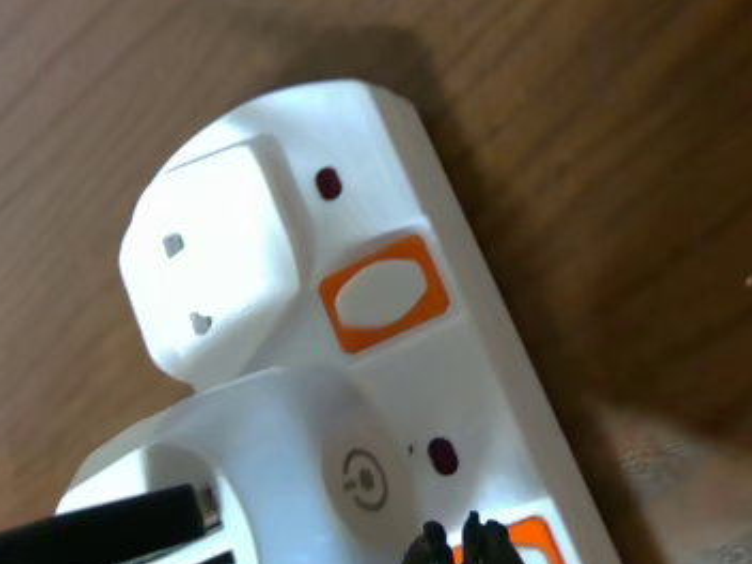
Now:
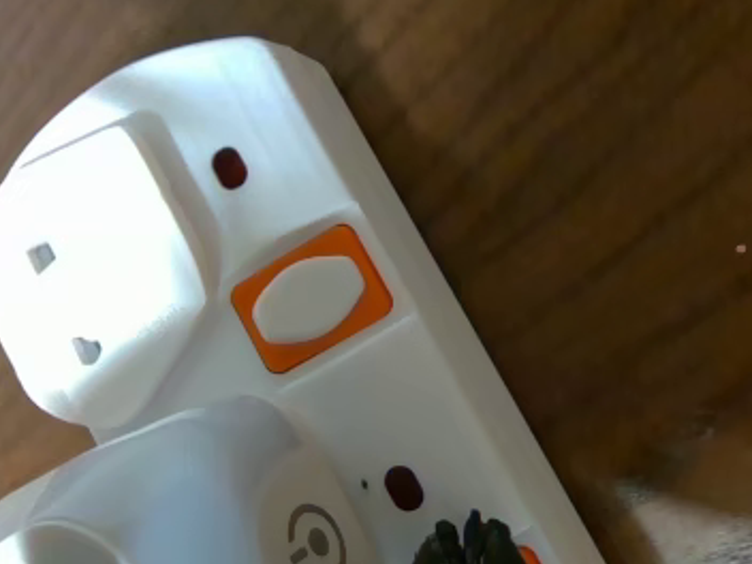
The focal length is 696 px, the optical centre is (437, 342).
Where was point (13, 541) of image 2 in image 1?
[139, 453]
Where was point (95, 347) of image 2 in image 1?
[206, 321]
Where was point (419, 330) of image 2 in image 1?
[469, 328]
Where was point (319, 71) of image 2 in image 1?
[409, 110]
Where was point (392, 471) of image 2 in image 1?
[434, 440]
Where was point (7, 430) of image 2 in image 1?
[122, 393]
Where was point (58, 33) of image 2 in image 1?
[203, 66]
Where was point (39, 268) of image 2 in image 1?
[170, 253]
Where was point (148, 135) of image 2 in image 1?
[267, 153]
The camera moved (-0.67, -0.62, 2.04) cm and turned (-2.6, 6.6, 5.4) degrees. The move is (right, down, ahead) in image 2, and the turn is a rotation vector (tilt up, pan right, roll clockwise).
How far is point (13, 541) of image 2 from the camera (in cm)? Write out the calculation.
Match in image 1: (139, 453)
Lens distortion: small
With the camera's turn undone = (139, 453) rotated by (2.6, -6.6, -5.4) degrees = (53, 459)
Shift in y = 459 - 541 = -82 px
Pixels from centre = 459 - 342 = 117 px
Depth = (focal length * move down - pixels from centre * move ahead) / shift = (696 * (-0.62) - 117 * 2.04) / (-82) = (-431.52 - 238.68) / (-82) = -670.2 / (-82) = 8.2 cm
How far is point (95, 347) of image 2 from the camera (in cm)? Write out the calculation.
Match in image 1: (206, 321)
Lens distortion: small
With the camera's turn undone = (206, 321) rotated by (2.6, -6.6, -5.4) degrees = (110, 314)
Shift in y = 314 - 347 = -33 px
Pixels from centre = 314 - 342 = -28 px
Depth = (focal length * move down - pixels from centre * move ahead) / shift = (696 * (-0.62) - (-28) * 2.04) / (-33) = (-431.52 - (-57.12)) / (-33) = -374.4 / (-33) = 11.3 cm
